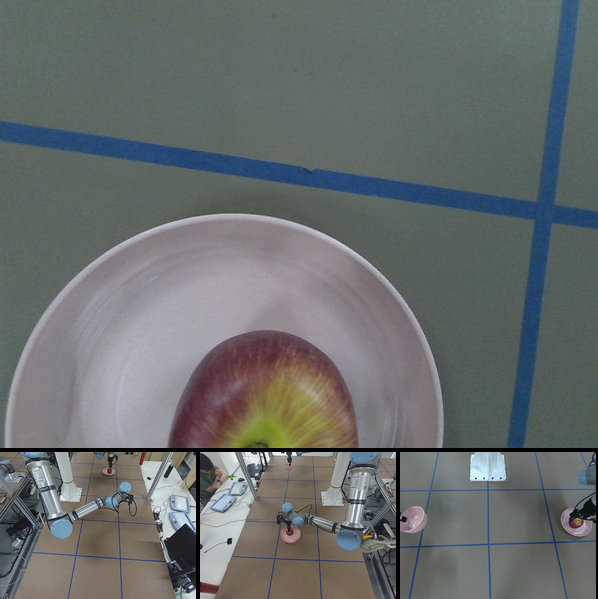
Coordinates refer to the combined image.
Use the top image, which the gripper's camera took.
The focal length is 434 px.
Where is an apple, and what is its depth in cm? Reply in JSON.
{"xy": [265, 397], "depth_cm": 16.7}
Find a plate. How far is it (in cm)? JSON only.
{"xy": [169, 309], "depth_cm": 21.8}
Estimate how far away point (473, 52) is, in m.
0.236
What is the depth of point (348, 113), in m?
0.231
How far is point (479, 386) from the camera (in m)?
0.235
